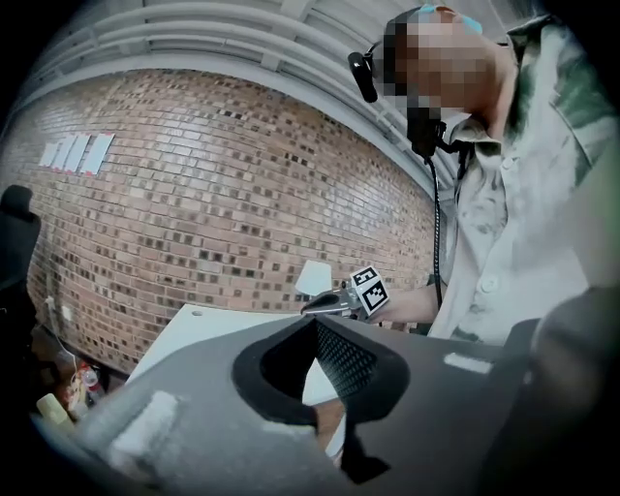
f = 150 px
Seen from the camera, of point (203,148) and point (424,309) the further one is point (203,148).
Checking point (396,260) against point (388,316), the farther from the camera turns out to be point (396,260).
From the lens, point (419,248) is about 156 cm away.
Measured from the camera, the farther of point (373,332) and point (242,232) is point (242,232).
